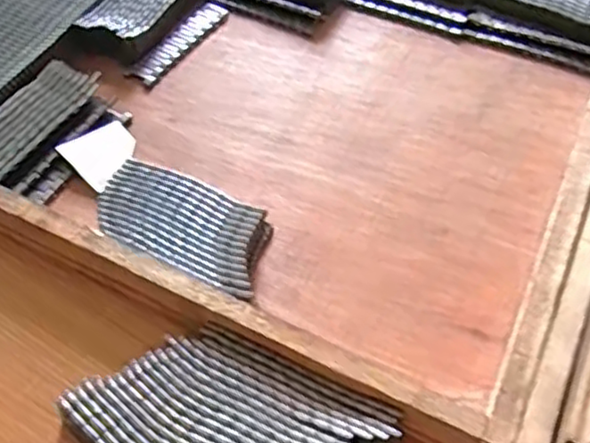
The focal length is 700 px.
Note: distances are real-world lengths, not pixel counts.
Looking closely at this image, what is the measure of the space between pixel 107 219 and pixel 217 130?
89 millimetres

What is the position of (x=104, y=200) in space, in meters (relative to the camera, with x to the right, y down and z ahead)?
(-0.094, -0.011, 0.340)

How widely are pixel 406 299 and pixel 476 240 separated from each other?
0.162ft

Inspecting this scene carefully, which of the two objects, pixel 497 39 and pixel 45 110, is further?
pixel 497 39

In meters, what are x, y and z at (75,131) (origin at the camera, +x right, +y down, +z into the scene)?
(-0.122, -0.050, 0.381)

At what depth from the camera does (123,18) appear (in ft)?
1.382

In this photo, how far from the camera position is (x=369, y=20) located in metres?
0.452

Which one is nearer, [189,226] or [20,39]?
[189,226]

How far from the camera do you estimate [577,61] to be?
0.421m

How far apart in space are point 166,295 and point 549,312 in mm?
164

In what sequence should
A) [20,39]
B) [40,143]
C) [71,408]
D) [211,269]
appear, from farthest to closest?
[20,39]
[40,143]
[211,269]
[71,408]

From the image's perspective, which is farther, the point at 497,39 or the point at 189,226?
the point at 497,39

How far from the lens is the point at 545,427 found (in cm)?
27.5

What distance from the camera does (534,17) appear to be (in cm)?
43.5

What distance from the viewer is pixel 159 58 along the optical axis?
1.388 feet

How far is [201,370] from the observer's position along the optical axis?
0.979 feet

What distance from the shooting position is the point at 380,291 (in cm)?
33.4

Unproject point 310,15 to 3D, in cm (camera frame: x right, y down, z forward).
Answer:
(1.0, -13.2, 44.5)

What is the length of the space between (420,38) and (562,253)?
183 millimetres

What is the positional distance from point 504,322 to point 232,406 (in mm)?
127

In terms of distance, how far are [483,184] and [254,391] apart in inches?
6.54

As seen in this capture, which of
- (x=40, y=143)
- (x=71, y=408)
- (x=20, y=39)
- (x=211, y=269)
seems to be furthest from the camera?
(x=20, y=39)

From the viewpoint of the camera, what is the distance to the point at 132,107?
1.311 ft
